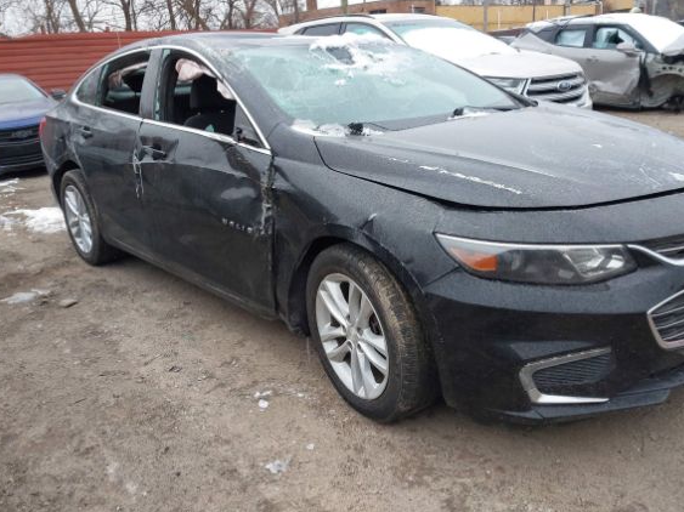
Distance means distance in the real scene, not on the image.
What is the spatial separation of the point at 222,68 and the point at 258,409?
1715 millimetres

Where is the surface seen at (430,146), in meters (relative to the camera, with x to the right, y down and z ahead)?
(0.37, -0.45, 2.67)

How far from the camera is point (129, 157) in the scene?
3912mm

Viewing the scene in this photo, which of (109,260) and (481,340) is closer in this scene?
(481,340)

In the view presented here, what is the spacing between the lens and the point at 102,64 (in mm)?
4628

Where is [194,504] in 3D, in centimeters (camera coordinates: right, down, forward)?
(-54, 91, 237)

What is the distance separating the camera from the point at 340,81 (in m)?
3.37

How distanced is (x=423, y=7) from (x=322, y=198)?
45.9m

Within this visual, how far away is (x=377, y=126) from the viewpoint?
9.94 ft

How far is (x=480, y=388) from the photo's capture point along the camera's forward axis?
7.46 ft

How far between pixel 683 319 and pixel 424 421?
1098 mm

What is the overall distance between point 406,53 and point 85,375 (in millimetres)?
2601

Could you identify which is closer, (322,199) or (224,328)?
(322,199)

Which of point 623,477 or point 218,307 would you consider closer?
point 623,477

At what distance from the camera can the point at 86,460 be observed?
2.67 m

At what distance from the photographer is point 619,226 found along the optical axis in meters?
2.15

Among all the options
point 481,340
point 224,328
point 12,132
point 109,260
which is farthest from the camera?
point 12,132

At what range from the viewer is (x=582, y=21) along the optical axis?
37.7 ft

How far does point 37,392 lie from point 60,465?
709 mm

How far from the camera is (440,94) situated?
355cm

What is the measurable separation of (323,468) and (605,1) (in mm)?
61412

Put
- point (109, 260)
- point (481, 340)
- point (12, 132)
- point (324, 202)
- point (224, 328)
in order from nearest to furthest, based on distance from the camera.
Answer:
point (481, 340)
point (324, 202)
point (224, 328)
point (109, 260)
point (12, 132)

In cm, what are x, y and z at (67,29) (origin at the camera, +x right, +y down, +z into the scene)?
(-1145, -945, 2738)
